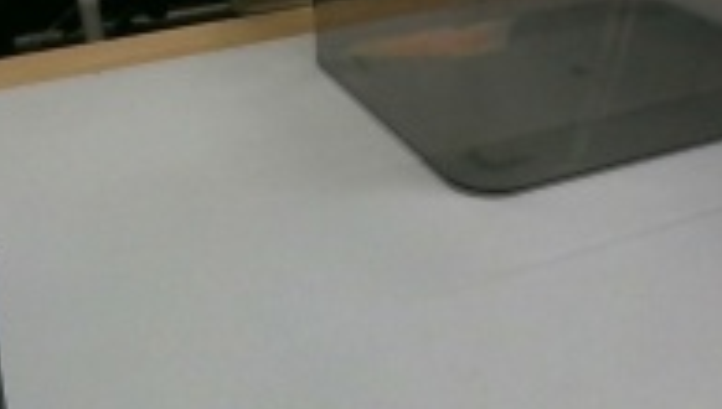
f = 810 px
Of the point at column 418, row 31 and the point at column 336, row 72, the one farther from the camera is the point at column 336, row 72.
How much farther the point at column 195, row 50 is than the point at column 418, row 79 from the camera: 15.3 cm.
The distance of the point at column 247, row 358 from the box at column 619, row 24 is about 17.6 cm.
